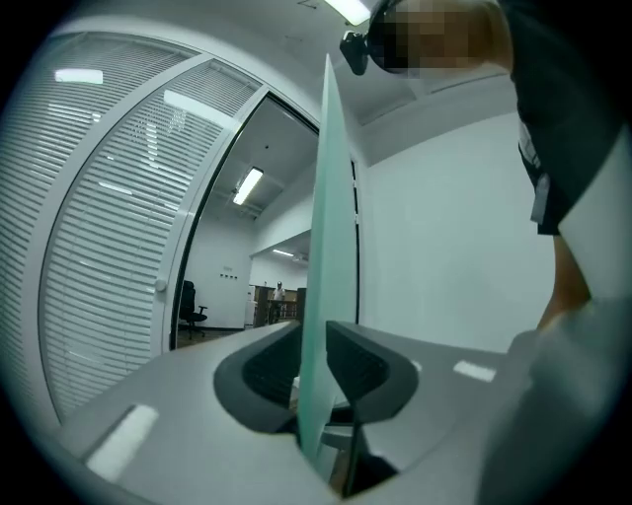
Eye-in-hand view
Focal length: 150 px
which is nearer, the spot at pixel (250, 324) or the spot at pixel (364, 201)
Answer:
The spot at pixel (364, 201)
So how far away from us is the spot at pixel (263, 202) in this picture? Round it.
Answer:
Around 3.7 m
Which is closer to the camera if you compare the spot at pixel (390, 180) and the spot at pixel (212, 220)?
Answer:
The spot at pixel (390, 180)
